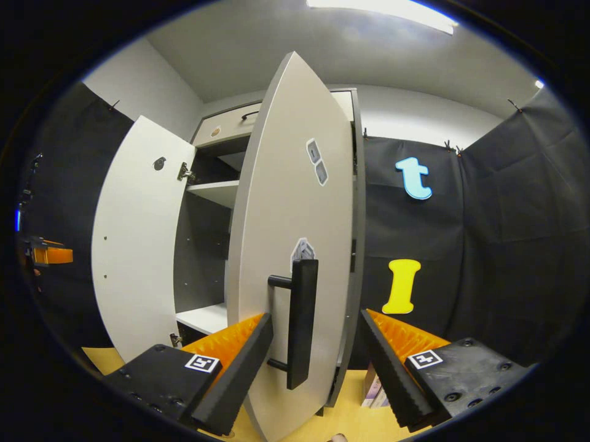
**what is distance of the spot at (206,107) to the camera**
Its depth is about 183.6 centimetres.

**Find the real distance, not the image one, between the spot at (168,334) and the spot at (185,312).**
Roughly 10.9 centimetres.

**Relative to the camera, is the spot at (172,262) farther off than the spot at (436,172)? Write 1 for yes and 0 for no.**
0

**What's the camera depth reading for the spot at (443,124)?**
113.5 centimetres or so.

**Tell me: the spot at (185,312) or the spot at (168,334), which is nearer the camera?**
The spot at (168,334) is nearer.

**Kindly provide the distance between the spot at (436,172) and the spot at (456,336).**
Close to 100.0 centimetres.

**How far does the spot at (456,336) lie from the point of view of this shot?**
It's 54.4 centimetres away.

